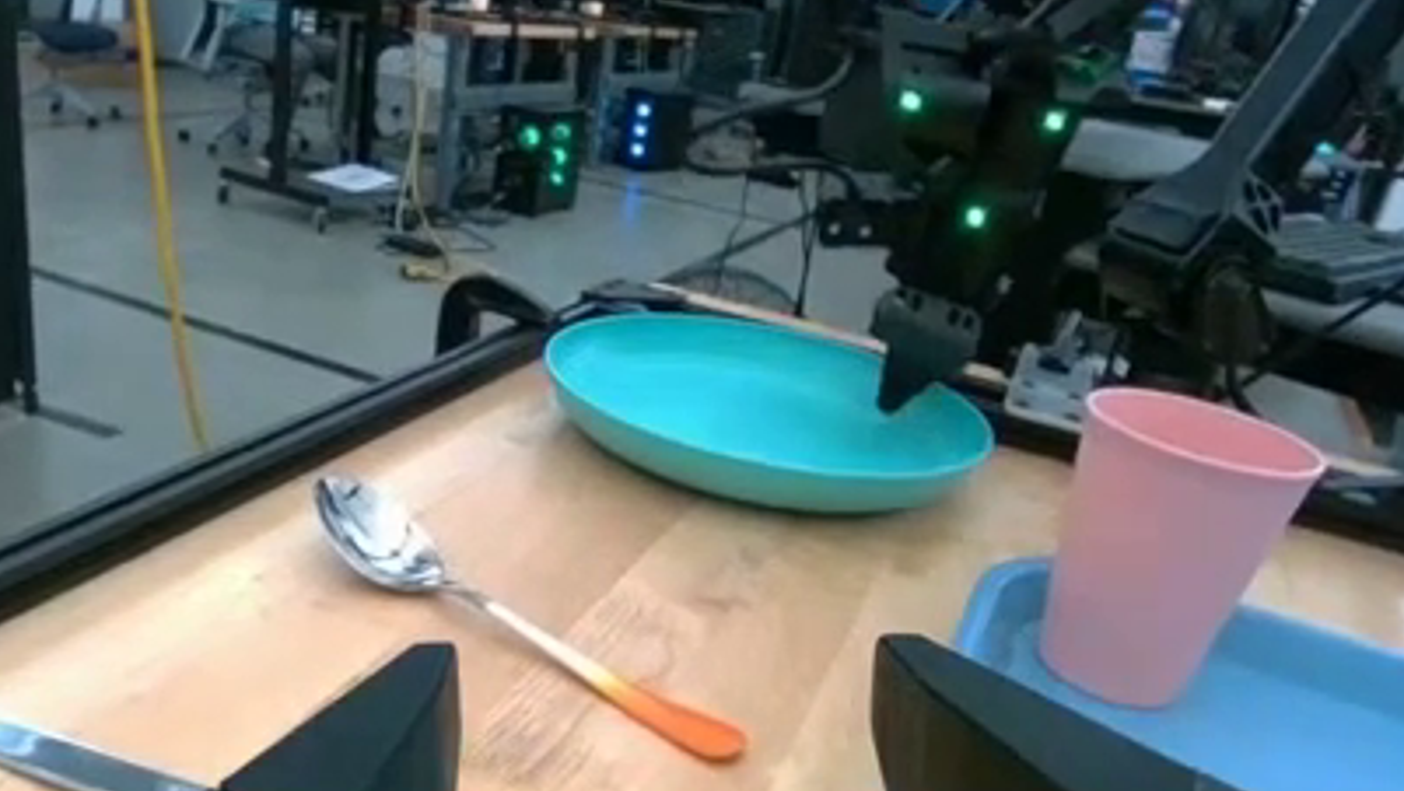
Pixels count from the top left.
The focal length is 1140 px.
how far away is the orange-handled spoon at (376,533) from the camera in this shot
Use centimetres. Just the number.
45
The cup at (1192,477) — how long is it? Use centimetres. Just the number.
12
For this image, determine the depth of the cup at (1192,477). Use centimetres. Just the number.
40
How far apart, point to point, are the cup at (1192,477) and the orange-handled spoon at (376,533)? Use centimetres. Just the number.
30
